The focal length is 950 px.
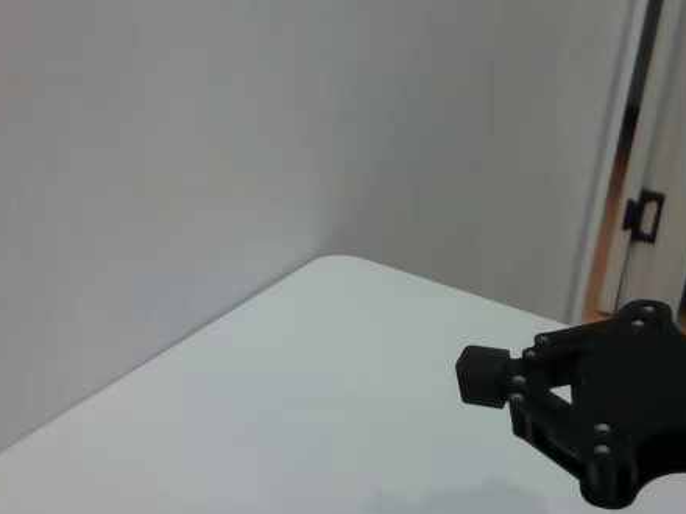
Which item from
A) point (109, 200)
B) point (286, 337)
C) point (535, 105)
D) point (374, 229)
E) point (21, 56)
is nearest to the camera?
point (21, 56)

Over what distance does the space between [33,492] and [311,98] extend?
0.967 ft

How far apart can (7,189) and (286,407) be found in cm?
19.4

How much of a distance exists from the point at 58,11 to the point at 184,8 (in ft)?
0.271

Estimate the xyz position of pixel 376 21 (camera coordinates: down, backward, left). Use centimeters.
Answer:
(-15.8, -63.8, -2.2)

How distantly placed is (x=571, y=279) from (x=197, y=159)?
0.845m

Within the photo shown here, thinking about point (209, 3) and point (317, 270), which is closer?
point (209, 3)

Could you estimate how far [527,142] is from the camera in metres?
0.974

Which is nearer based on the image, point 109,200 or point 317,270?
point 109,200

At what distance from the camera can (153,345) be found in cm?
55.0

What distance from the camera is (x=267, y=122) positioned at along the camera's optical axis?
57.2cm

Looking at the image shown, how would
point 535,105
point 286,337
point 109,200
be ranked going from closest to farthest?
point 109,200 → point 286,337 → point 535,105

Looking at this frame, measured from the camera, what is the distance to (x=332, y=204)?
2.216ft

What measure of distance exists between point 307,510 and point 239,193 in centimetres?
20.6

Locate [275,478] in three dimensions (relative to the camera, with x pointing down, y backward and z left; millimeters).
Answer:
(109, -465, 33)

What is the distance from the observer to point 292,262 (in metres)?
0.655

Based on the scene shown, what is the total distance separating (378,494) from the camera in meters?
0.462

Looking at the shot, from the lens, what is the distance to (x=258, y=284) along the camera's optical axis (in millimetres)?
627

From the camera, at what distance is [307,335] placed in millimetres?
590

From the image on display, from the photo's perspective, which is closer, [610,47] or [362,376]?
[362,376]

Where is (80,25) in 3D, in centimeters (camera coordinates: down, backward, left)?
(-10.4, -42.0, 11.8)

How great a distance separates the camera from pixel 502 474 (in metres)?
0.485

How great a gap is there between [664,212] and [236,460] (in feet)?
3.949
